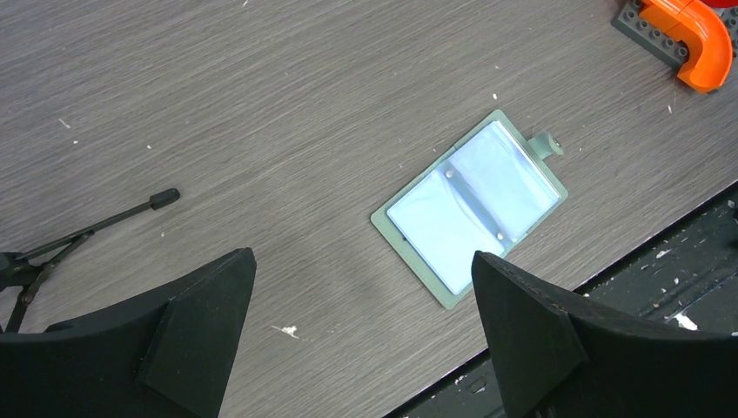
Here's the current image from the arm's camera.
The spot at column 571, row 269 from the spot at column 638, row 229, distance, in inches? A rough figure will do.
3
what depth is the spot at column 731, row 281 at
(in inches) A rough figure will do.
14
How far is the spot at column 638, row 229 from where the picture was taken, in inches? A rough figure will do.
14
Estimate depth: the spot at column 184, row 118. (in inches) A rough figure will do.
12
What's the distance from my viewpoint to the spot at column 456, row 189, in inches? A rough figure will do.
13
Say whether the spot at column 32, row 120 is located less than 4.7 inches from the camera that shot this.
no
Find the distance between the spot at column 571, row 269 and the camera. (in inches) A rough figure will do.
13
